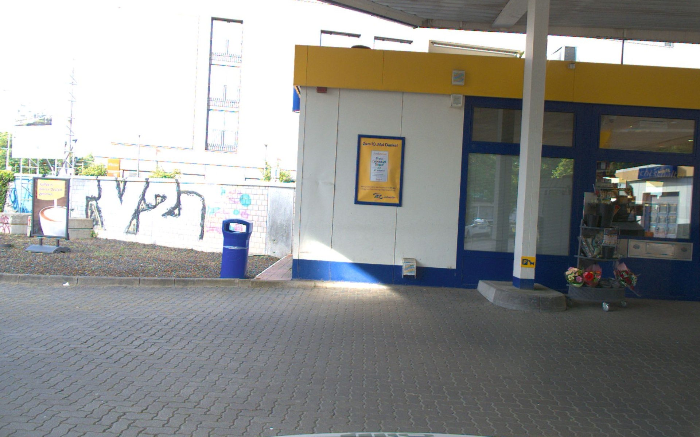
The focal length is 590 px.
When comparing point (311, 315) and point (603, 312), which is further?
point (603, 312)

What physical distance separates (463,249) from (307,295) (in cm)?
257

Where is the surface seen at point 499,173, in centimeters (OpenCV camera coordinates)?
(228, -62, 933)

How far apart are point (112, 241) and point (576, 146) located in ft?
43.6

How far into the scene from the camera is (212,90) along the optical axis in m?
39.5

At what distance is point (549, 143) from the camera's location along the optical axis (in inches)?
368

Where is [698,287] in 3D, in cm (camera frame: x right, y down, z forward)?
(543, 109, 932)

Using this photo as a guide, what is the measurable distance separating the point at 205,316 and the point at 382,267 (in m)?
3.15

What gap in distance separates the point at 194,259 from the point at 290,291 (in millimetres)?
4615

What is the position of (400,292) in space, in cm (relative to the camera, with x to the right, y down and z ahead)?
(67, 112, 893)

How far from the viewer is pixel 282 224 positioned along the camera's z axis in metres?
14.1

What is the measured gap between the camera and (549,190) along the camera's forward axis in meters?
9.33

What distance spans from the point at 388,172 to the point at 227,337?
13.1 feet

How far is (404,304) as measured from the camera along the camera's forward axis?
802cm

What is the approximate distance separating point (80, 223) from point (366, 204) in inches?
484

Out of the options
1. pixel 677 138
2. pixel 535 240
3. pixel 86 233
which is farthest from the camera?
pixel 86 233

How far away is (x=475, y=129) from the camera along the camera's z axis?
928 centimetres

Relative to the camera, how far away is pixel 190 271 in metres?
10.2

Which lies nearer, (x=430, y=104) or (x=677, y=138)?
(x=430, y=104)

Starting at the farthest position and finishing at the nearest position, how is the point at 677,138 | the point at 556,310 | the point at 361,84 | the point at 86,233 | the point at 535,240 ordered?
the point at 86,233 → the point at 677,138 → the point at 361,84 → the point at 535,240 → the point at 556,310

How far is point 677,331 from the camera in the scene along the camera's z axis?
7047 mm

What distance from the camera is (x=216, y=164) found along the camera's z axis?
129 feet

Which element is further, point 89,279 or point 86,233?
point 86,233
